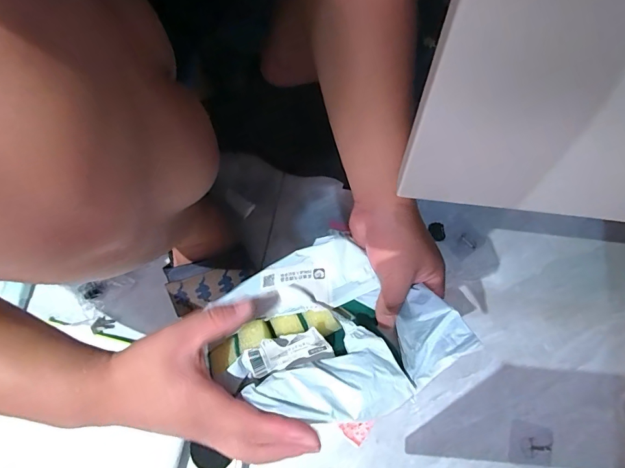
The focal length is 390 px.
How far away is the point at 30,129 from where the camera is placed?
141 millimetres

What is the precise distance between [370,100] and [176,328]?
259mm

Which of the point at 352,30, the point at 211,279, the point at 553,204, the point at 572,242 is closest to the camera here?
the point at 553,204

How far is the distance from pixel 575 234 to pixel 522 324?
0.187 m

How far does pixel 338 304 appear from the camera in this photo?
1.241 ft

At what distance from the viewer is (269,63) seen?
661mm

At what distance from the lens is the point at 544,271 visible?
59.2 cm

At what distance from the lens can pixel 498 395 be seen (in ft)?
1.747

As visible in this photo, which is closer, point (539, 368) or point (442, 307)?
point (442, 307)

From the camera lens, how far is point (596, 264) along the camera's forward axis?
0.591 meters

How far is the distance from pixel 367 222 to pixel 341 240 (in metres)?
0.040

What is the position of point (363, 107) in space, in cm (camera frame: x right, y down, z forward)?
(4.8, -11.8, 35.8)

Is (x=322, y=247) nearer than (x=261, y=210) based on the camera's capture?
Yes

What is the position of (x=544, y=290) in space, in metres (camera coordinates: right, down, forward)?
(0.362, 0.087, 0.580)

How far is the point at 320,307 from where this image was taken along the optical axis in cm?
36.8

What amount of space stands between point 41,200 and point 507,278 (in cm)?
60.8

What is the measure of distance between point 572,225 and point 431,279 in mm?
398

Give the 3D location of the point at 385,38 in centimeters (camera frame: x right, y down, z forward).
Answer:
(6.4, -17.0, 33.1)

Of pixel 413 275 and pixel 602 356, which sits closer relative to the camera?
pixel 413 275

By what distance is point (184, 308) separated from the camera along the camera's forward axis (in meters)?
0.540

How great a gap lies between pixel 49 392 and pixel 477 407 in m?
0.503

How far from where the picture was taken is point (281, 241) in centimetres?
63.3

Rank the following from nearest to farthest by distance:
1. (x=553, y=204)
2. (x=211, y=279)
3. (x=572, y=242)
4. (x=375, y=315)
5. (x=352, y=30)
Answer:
(x=553, y=204), (x=352, y=30), (x=375, y=315), (x=211, y=279), (x=572, y=242)
